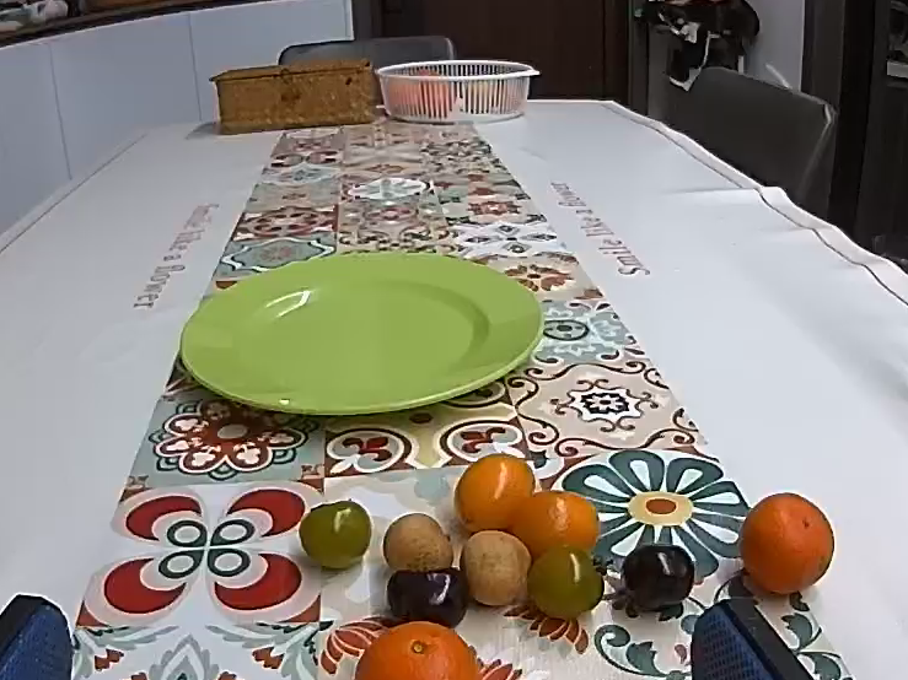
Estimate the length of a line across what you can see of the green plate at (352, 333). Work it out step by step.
Real size: about 21.5 cm
Opposite edges: (181, 344), (541, 322)
Size in pixels = sqrt((541 - 181)^2 + (344 - 322)^2) = 361 px
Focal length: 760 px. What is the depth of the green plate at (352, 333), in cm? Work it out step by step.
Depth = focal length * real size / size in pixels = 760 * 21.5 / 361 = 45.3 cm
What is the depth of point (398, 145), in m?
0.992
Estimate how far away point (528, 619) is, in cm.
26.8
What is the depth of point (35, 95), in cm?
178.8
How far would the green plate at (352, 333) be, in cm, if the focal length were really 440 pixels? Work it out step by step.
Depth = focal length * real size / size in pixels = 440 * 21.5 / 361 = 26.2 cm
